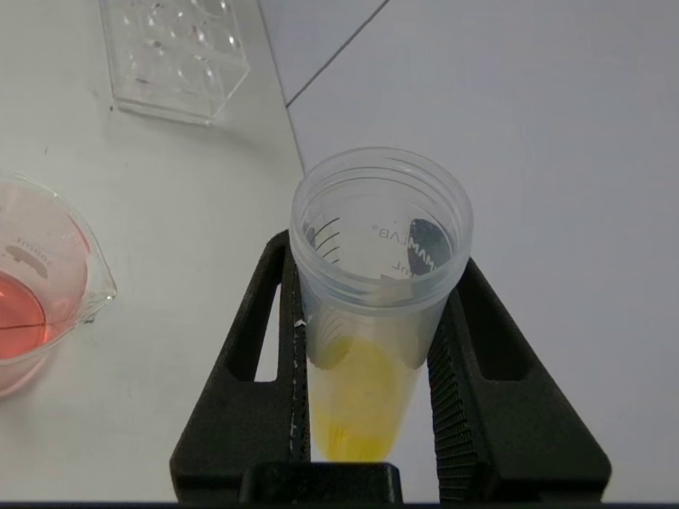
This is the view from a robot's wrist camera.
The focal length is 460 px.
Prompt: Tell me how far into the scene the point at <364, 362> sits, measured from the camera. Report lengths in mm. Format: JSON
Response: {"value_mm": 103}

Prompt: At which pixel can you see the yellow tube, and how far away, in mm? Format: JSON
Response: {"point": [371, 297], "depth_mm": 89}

